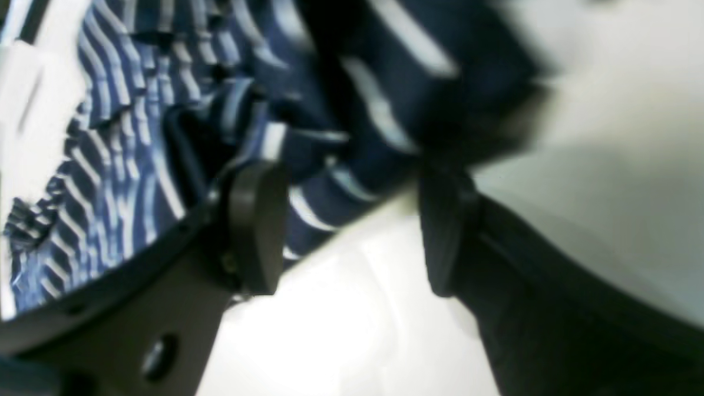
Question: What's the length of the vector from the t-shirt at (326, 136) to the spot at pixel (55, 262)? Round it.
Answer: roughly 41 cm

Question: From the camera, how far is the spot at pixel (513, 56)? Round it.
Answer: That's 11 cm.

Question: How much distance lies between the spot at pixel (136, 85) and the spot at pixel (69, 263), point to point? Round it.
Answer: They're about 22 cm apart.

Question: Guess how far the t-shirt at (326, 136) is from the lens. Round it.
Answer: 15 cm from the camera.

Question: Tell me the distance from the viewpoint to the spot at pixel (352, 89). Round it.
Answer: That's 14 cm.

